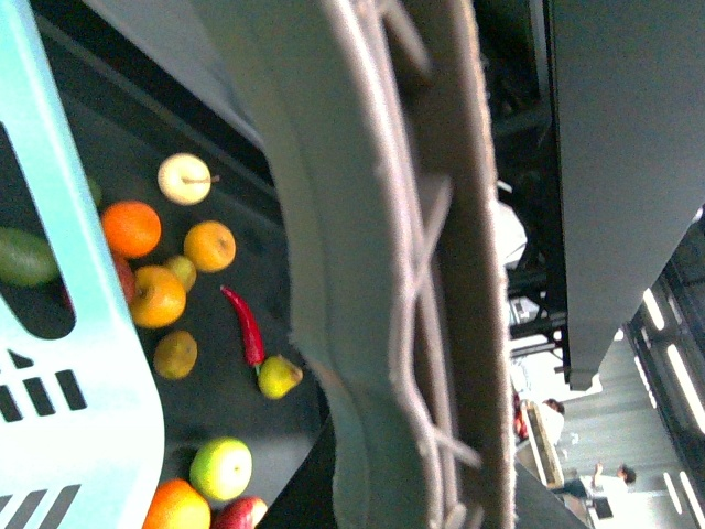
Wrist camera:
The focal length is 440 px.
which is deeper the spot at (285, 375) or the lemon at (179, 271)
Tell me briefly. The spot at (285, 375), by depth.
So how far away from us is the spot at (106, 369) in this picture? Tell me briefly. The camera is 8.0 inches from the spot at (106, 369).
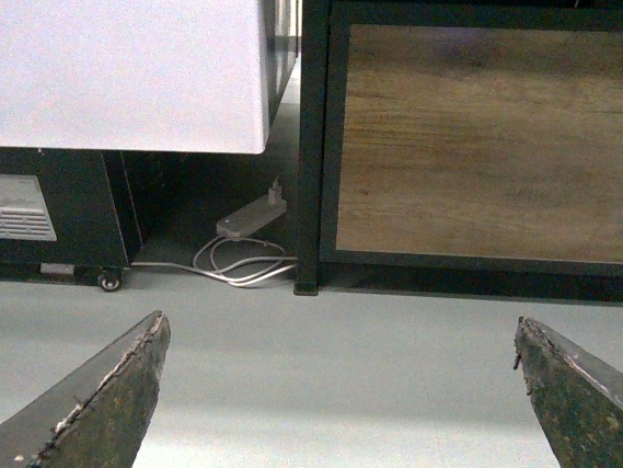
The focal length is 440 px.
which is deeper the spot at (32, 412) or the spot at (600, 263)
Tell me briefly. The spot at (600, 263), by depth.
So how far away from us is the spot at (597, 261) in this picture? Tell me briefly. The camera is 34.7 inches from the spot at (597, 261).
